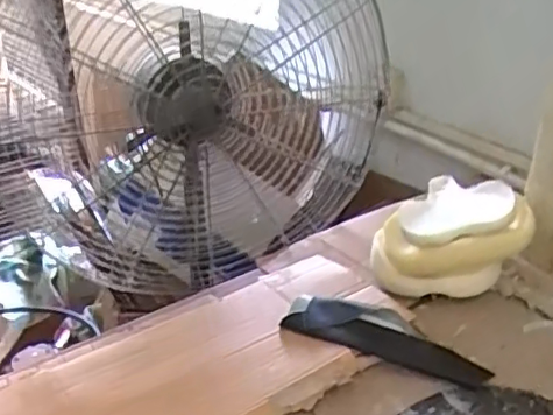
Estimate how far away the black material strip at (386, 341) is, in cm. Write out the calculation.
Opposite edges: (289, 308), (494, 375)
Physical size ~ 30.0 cm
Size in the image = sqrt((494 - 289)**2 + (375 - 308)**2) = 216 px
Focal length ~ 700 px
Distance from the camera = focal length * physical size / size in the image = 700 * 30.0 / 216 = 97.2 cm
